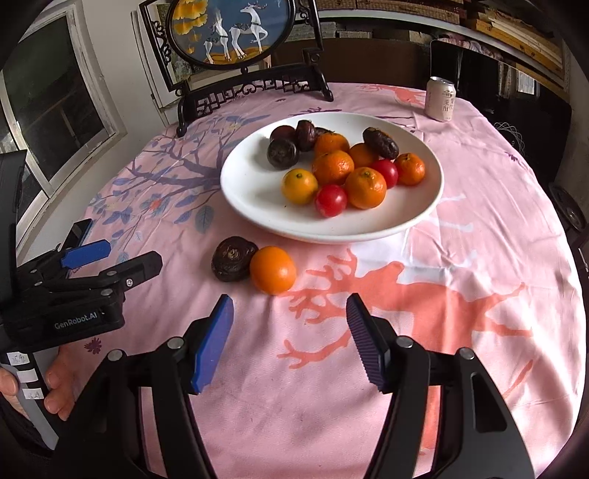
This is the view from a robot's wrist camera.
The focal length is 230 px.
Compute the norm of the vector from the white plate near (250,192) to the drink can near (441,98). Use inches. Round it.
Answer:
Estimated: 16in.
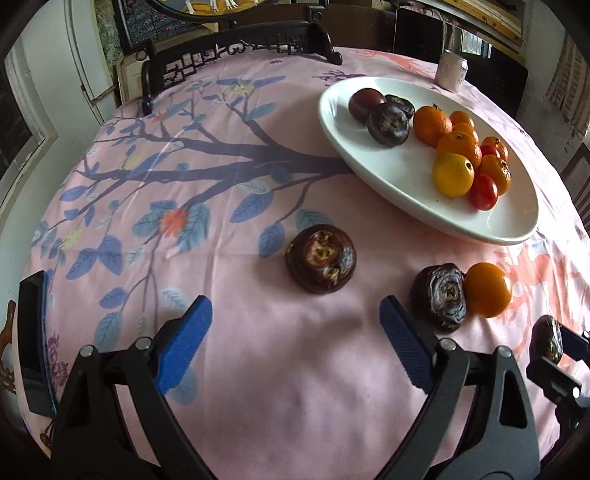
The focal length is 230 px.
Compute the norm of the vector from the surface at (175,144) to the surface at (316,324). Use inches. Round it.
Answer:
Estimated: 9in.
